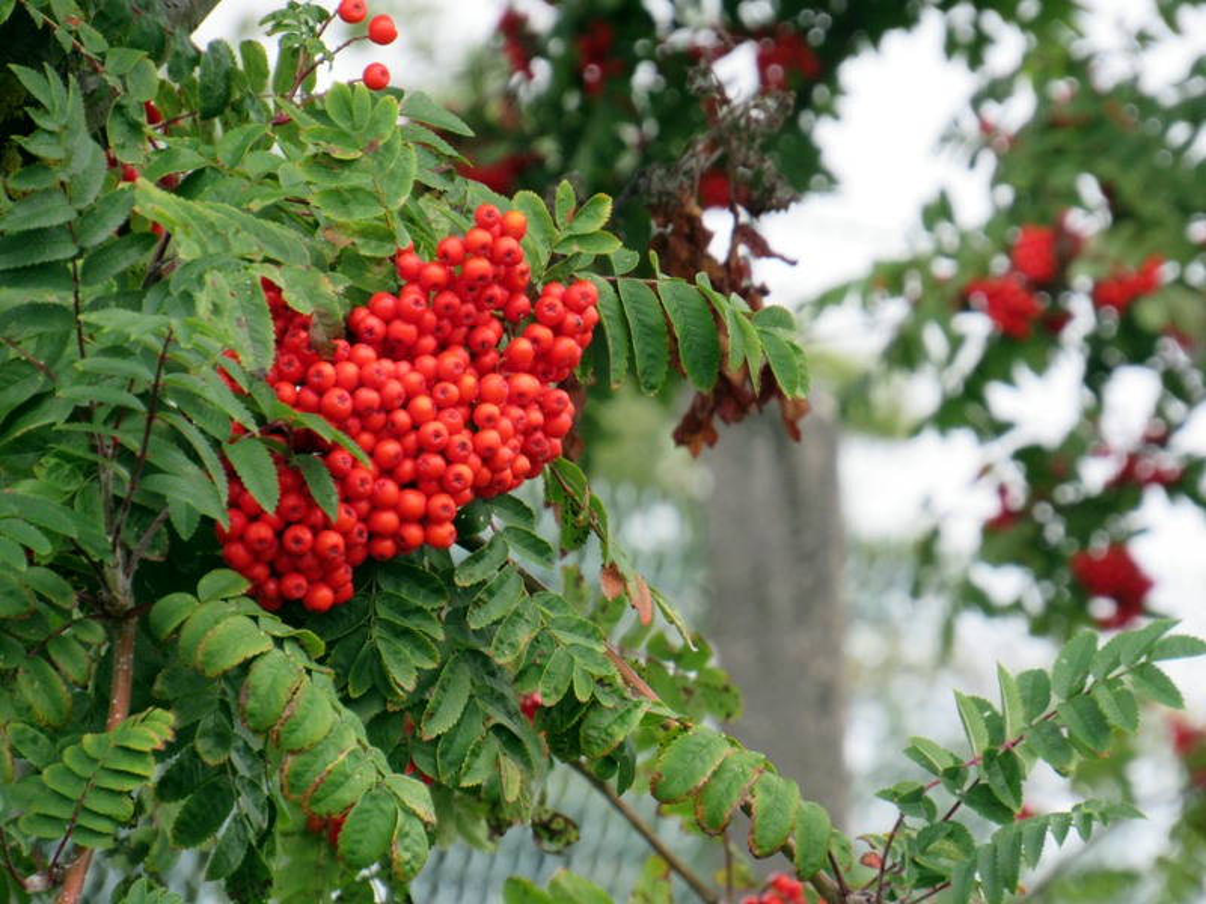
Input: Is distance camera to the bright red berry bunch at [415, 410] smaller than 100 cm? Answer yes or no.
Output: Yes
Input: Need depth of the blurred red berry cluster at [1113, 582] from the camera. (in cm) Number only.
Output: 144.8
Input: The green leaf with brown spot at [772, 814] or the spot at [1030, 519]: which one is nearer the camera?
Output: green leaf with brown spot at [772, 814]
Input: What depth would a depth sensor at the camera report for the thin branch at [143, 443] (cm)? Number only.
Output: 47.7
